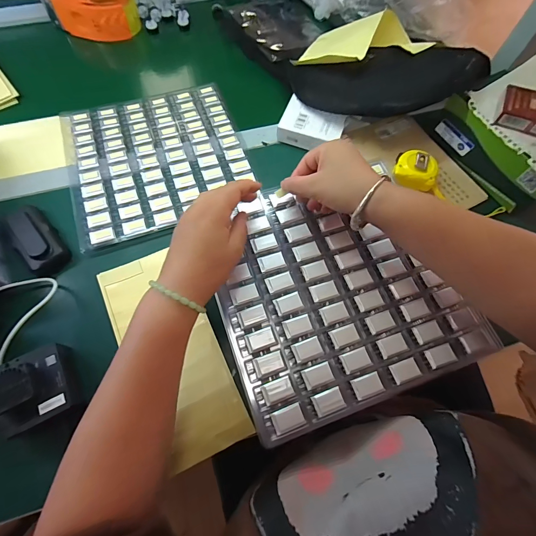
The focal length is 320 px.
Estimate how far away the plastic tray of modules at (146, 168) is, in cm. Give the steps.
Opposite edges: (70, 186), (243, 150)
Actual size ≈ 27.6 cm
Size in pixels = √((243 - 70)² + (186 - 150)²) = 177 px
Depth = focal length · actual size / size in pixels = 320 · 27.6 / 177 = 49.9 cm
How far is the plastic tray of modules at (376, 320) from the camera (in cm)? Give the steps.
Opposite edges: (255, 426), (493, 327)
Actual size ≈ 29.1 cm
Size in pixels = √((493 - 255)² + (426 - 327)²) = 258 px
Depth = focal length · actual size / size in pixels = 320 · 29.1 / 258 = 36.1 cm
